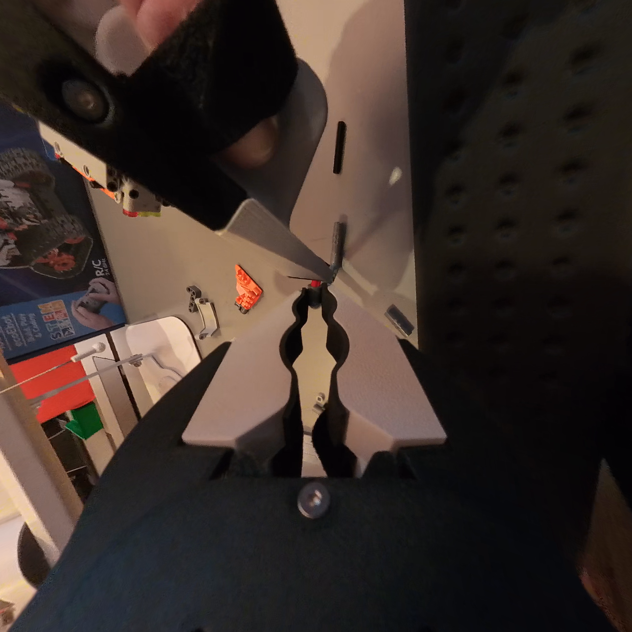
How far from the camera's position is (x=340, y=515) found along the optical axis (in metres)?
0.047

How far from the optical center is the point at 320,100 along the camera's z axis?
0.284 ft

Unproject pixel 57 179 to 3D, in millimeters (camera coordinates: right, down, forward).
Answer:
(-318, -168, 326)

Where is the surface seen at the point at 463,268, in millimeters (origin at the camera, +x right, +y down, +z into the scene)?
(87, -28, 157)

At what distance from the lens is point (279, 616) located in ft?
0.122

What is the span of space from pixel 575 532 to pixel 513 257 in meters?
0.182

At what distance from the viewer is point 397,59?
6.19 inches

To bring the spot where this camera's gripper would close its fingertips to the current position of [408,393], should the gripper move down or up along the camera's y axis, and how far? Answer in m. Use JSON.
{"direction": "down", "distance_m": 0.037}

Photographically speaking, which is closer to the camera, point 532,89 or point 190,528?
point 190,528

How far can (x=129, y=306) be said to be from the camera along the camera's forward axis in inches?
15.67

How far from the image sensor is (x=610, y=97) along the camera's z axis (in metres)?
0.112

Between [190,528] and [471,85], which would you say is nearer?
[190,528]

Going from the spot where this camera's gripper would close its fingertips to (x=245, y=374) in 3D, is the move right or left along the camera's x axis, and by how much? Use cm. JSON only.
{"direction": "left", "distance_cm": 2.1}

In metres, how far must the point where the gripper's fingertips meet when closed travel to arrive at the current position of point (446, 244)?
0.082

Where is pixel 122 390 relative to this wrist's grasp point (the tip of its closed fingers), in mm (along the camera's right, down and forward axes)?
(-367, 157, 352)

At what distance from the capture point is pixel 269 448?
0.230 feet

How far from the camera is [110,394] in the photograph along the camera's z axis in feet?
1.747

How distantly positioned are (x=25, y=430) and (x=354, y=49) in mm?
394

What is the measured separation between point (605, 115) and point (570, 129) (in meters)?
0.011

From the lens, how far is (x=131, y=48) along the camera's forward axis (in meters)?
0.065

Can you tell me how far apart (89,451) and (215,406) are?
8.484 feet

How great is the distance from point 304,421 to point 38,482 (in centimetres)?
24.0

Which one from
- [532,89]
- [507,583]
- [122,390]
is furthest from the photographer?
[122,390]

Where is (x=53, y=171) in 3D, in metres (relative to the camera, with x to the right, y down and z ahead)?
(-0.320, -0.175, 0.323)

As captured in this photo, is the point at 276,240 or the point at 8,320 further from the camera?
the point at 8,320

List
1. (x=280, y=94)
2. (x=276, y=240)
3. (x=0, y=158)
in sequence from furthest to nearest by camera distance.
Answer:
(x=0, y=158), (x=276, y=240), (x=280, y=94)

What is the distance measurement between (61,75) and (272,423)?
0.079 m
